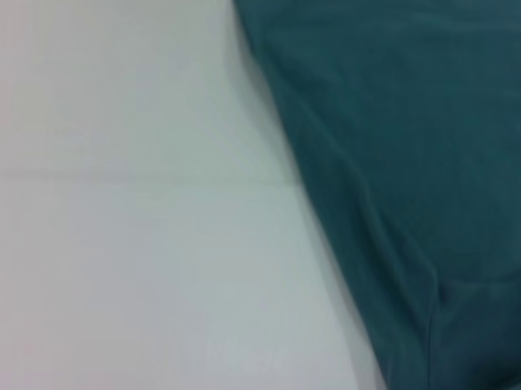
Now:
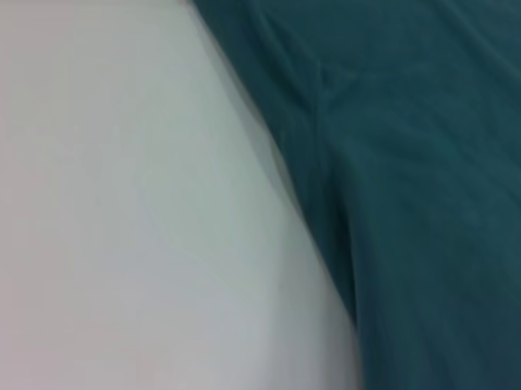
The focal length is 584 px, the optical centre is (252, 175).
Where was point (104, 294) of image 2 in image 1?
out of view
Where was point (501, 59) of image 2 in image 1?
out of view
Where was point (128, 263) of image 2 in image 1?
out of view
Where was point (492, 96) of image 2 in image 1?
out of view
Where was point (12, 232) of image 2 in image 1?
out of view
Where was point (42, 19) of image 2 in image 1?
[144, 202]
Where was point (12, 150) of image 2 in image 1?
[90, 362]
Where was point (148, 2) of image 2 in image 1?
[251, 183]
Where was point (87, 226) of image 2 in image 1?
out of view
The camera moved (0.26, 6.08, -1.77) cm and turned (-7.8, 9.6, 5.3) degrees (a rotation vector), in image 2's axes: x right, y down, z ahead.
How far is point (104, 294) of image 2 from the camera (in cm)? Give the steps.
In image 1: out of view, so can't triangulate
Depth by eye ≈ 21.9 cm
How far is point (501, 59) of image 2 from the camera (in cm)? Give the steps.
In image 1: out of view, so can't triangulate
Depth by eye ≈ 37.4 cm
